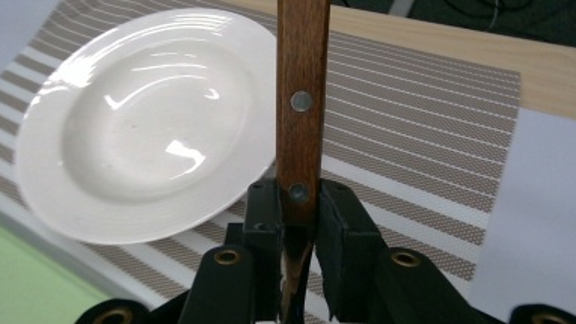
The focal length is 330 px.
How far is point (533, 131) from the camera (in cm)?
22.0
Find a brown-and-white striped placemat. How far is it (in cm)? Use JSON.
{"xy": [421, 113], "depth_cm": 23.9}
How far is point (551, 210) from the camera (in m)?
0.195
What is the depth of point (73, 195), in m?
0.223
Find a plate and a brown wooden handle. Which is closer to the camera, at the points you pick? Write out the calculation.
Plate: pixel (147, 139), depth: about 26.1 cm
Brown wooden handle: pixel (302, 70), depth: about 8.0 cm
Comparison: 8.0 < 26.1
Closer to the camera: brown wooden handle
